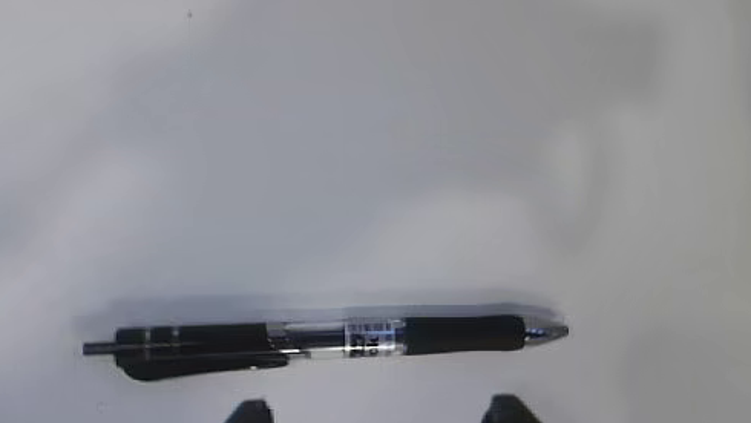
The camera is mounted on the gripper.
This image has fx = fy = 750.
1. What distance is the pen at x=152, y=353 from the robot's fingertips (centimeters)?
About 11.3 centimeters from the pen at x=152, y=353.
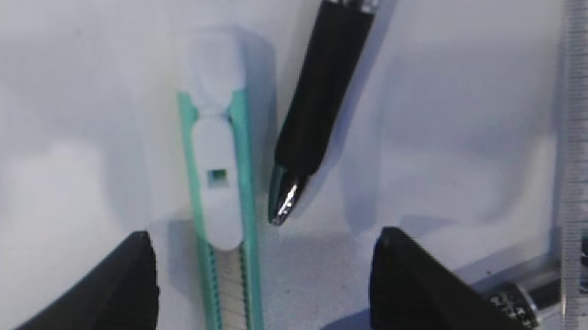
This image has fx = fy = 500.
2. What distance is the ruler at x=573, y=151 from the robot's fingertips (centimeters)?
About 8.1 centimeters from the ruler at x=573, y=151.
